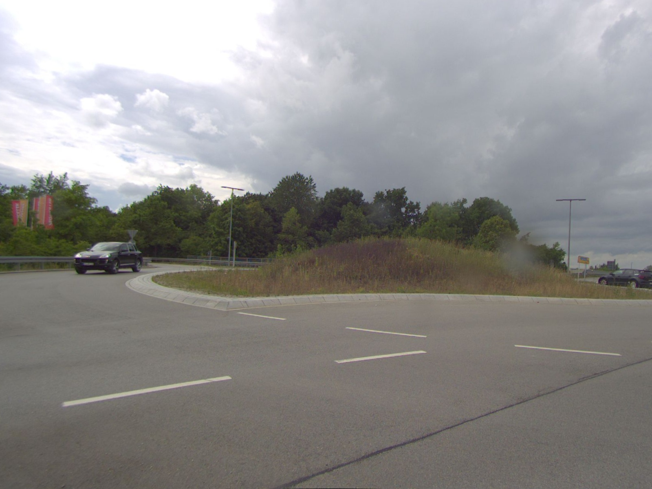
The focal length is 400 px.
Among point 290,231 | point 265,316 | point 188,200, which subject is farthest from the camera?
point 188,200

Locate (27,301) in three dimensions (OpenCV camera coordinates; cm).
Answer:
(-705, 130, 963)

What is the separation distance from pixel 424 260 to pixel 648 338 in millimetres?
13325

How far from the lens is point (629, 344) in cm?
704

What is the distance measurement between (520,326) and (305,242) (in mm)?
54300

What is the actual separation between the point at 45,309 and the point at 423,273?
613 inches

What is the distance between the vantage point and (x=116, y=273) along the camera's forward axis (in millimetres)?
20495

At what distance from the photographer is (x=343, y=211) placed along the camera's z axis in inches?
2207

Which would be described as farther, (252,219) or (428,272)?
(252,219)

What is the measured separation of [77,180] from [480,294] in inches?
2235

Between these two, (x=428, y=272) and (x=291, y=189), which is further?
(x=291, y=189)

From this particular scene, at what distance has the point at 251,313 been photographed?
30.2 ft

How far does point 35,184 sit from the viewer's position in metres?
57.7

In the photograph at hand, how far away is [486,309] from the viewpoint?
11.0m

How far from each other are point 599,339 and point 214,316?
24.8 ft

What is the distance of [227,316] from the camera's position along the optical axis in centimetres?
862

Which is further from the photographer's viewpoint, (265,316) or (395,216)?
(395,216)

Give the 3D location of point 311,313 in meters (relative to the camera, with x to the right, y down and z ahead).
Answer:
(-0.34, 1.53, 9.23)

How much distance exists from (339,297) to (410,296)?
8.66 ft

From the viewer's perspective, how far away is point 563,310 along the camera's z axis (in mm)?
11183

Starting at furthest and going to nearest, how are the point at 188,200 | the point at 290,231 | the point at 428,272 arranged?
the point at 188,200 > the point at 290,231 > the point at 428,272

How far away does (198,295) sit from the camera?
1101 cm

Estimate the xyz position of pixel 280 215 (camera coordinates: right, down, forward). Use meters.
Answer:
(-7.24, -4.49, 65.21)
